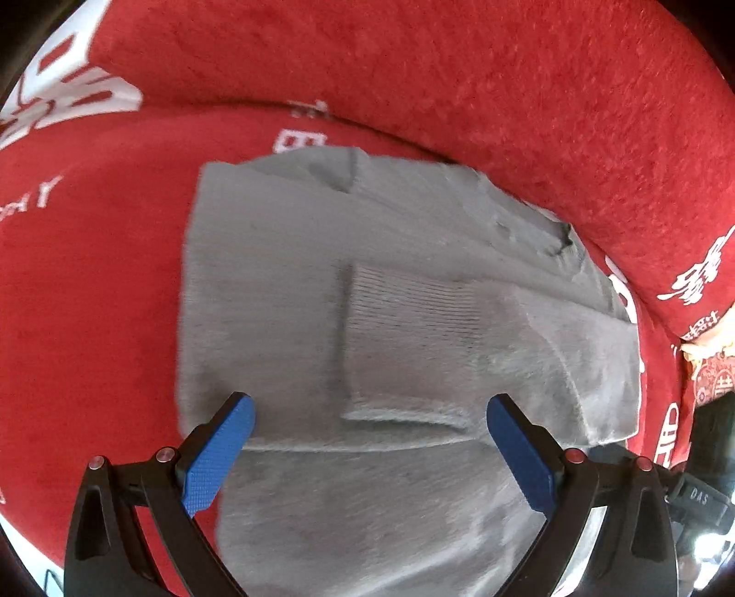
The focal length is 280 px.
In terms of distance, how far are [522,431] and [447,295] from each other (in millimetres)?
107

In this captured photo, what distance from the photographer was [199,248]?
0.455 feet

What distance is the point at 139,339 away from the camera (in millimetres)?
128

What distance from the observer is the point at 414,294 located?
169 mm

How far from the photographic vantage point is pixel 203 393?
11.9 centimetres

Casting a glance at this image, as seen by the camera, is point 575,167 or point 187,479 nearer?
point 187,479

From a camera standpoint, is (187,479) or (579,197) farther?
(579,197)

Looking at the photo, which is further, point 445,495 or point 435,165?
point 435,165

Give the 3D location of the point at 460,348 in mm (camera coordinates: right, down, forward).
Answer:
(55, 20, 165)

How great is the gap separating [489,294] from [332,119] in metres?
0.19

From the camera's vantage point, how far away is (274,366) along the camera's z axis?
13.5 centimetres

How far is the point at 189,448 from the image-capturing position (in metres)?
0.07

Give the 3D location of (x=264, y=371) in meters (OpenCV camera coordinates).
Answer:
(-0.051, 0.028, 0.133)

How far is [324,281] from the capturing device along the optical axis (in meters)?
0.16

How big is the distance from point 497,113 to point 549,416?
222 mm

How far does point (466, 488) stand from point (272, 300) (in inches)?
6.58

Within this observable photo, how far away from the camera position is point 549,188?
0.21m

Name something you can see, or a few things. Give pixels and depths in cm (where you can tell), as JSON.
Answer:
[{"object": "grey knit sweater", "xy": [285, 285], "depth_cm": 15.0}, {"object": "thick red cushion", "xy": [459, 82], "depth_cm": 13.3}, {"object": "red cover", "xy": [92, 299]}]
